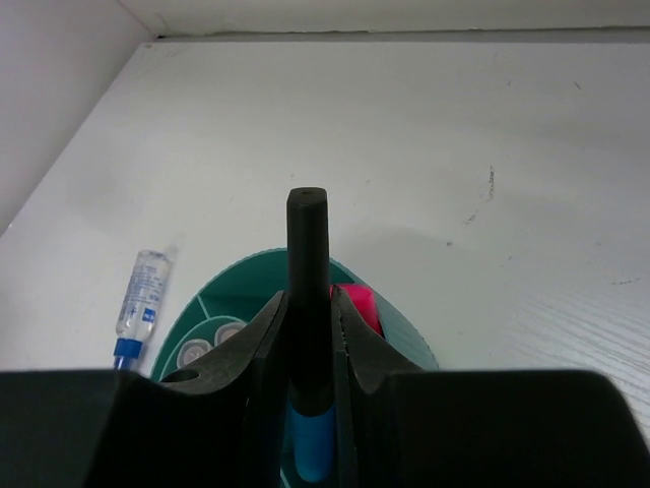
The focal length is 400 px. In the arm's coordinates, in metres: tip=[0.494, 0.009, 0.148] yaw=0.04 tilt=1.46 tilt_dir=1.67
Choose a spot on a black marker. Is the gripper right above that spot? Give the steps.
Black marker: at (308, 244)
Going straight down, the gripper lands at: (419, 376)
Offset right in the image ≈ 0.017 m, after correcting for the viewing angle (in raw pixels, the point is left of the landing spot)
Offset up in the image ≈ 0.001 m
Image right, in the arm's axes = (cos(yaw), sin(yaw)) = (cos(0.04), sin(0.04)) = (0.999, 0.040)
Image up, in the arm's axes = (-sin(yaw), cos(yaw)) = (-0.040, 0.999)
Move = offset right × image right + offset up × image up = 0.017 × (0.999, 0.040) + 0.001 × (-0.040, 0.999) = (0.017, 0.002) m
New position = tip + move = (0.494, 0.009) + (0.017, 0.002) = (0.511, 0.011) m
Distance to move = √(0.017² + 0.002²) = 0.017 m
Lined up (within 0.02 m)? 0.017 < 0.02, so yes
